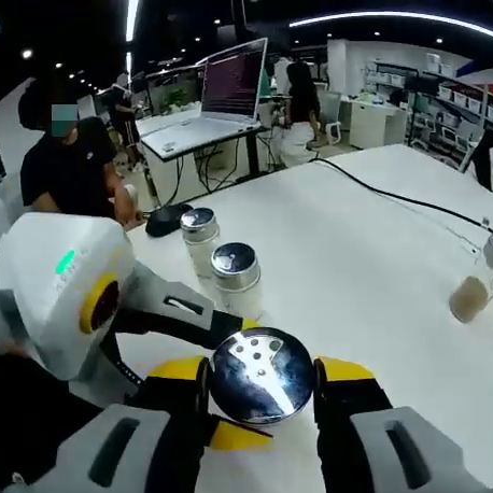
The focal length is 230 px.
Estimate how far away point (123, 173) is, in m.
2.917
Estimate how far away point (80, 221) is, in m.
0.061
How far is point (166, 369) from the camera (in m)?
0.084
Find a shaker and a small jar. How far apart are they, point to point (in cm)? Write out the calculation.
Shaker: at (236, 269), depth ≈ 19.6 cm
Small jar: at (200, 228), depth ≈ 25.3 cm
Offset in the image plane ≈ 6.5 cm
Depth offset = 25.3 − 19.6 = 5.7 cm
Total distance = √(offset in the image plane² + depth offset²) = √(6.5² + 5.7²) = 8.6 cm
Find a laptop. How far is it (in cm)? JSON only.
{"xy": [234, 70], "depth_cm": 47.1}
